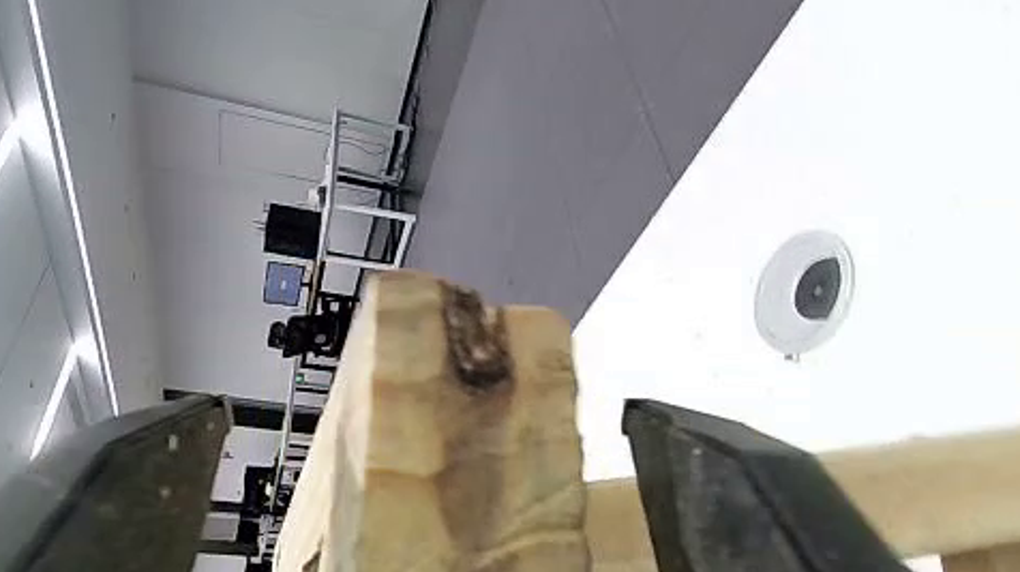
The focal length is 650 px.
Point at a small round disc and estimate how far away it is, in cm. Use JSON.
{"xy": [804, 290], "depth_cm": 30.0}
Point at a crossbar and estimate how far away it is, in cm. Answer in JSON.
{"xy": [948, 476], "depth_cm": 11.2}
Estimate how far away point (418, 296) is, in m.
0.078
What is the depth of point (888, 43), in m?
0.277
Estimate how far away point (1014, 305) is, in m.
0.213
